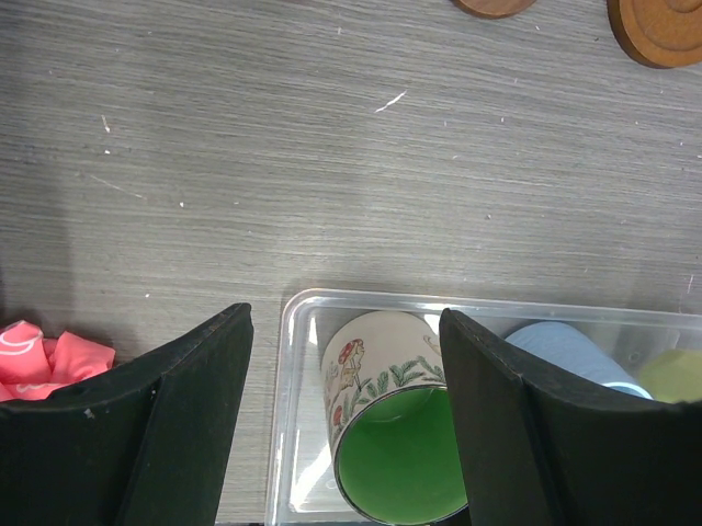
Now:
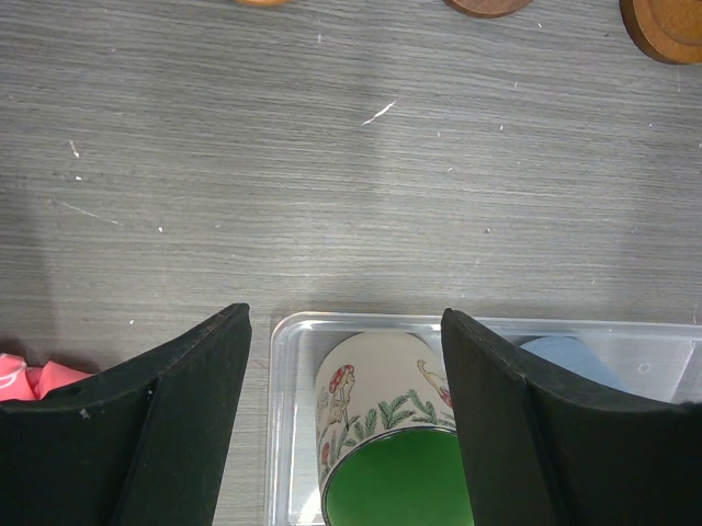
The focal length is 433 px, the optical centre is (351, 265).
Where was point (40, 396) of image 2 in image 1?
[54, 369]
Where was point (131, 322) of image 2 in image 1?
[146, 296]
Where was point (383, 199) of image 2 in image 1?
[392, 183]
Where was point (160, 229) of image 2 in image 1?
[181, 204]
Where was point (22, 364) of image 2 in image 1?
[39, 333]
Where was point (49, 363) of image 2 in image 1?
[65, 333]
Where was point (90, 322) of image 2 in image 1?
[107, 295]
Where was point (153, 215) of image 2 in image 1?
[175, 190]
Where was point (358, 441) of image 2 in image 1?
[371, 398]
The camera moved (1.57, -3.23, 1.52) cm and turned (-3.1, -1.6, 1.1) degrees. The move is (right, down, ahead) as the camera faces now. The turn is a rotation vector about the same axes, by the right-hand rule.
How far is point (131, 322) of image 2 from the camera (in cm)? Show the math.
Same point in image 1: (146, 296)
Lens distortion: small
With the camera's turn undone = (146, 296) rotated by (3.1, 1.6, -1.1) degrees = (162, 276)
Parallax in y = 276 − 322 = -46 px
Pixels from centre = 276 − 265 = 11 px
Depth = (focal length × move down − pixels from centre × move ahead) ÷ parallax = (433 × (-3.23) − 11 × 1.52) ÷ (-46) = (-1398.59 − 16.72) ÷ (-46) = -1415.31 ÷ (-46) = 30.8 cm
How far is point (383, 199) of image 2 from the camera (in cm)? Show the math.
Same point in image 1: (392, 183)
Lens distortion: small
With the camera's turn undone = (392, 183) rotated by (3.1, 1.6, -1.1) degrees = (403, 157)
Parallax in y = 157 − 199 = -42 px
Pixels from centre = 157 − 265 = -108 px
Depth = (focal length × move down − pixels from centre × move ahead) ÷ parallax = (433 × (-3.23) − (-108) × 1.52) ÷ (-42) = (-1398.59 − (-164.16)) ÷ (-42) = -1234.43 ÷ (-42) = 29.4 cm
